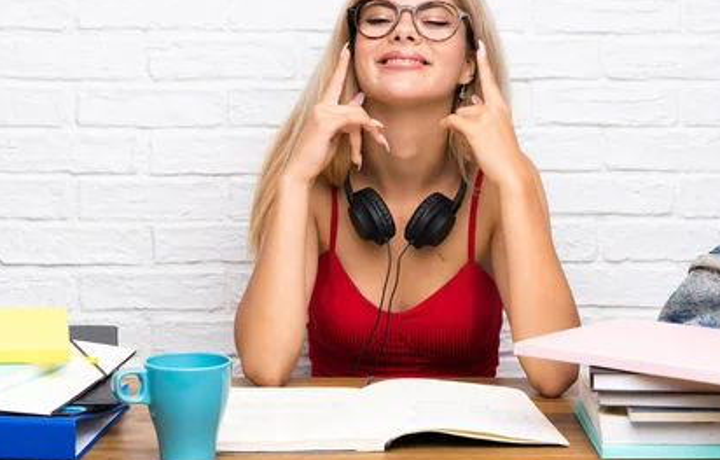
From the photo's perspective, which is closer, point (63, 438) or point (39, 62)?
point (63, 438)

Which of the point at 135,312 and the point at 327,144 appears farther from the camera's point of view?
the point at 135,312

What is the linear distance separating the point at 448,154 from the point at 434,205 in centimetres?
25

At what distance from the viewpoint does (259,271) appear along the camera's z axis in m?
1.75

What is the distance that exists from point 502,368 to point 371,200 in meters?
0.65

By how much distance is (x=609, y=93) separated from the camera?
7.08 feet

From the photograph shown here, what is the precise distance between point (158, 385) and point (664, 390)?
0.50 metres

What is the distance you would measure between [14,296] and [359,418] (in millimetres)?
1246

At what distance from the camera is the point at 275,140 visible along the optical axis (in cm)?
204

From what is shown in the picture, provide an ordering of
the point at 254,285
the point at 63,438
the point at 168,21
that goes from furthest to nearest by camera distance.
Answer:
the point at 168,21, the point at 254,285, the point at 63,438

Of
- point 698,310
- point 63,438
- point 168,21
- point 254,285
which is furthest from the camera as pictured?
point 168,21

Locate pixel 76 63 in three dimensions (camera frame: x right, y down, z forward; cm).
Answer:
(-55, -32, 216)

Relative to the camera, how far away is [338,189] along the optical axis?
1.98 m

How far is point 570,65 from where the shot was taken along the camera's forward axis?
215 cm

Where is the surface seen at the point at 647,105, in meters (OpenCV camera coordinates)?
(0.57, -0.25, 2.16)

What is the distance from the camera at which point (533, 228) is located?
1.72m

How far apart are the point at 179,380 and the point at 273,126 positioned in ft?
3.89

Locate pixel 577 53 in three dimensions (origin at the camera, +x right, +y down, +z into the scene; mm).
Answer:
(426, -346, 2142)

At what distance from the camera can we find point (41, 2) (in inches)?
84.8

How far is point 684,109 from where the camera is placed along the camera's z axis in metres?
2.16

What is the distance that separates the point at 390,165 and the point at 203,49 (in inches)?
17.7

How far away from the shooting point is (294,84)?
7.05 ft
